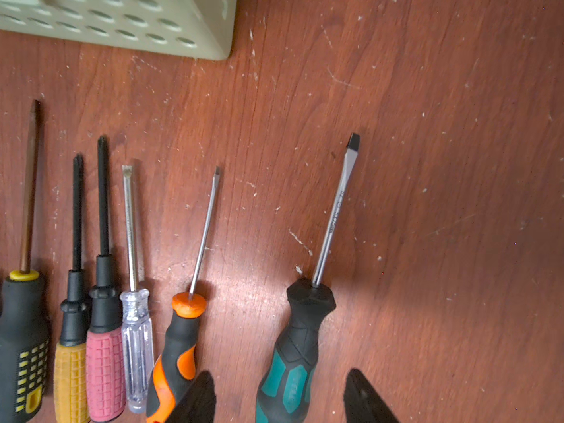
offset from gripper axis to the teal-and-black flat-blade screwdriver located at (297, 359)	0.5 centimeters to the right and 3.0 centimeters down.
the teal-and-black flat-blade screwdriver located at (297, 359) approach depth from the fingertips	3.7 centimeters.
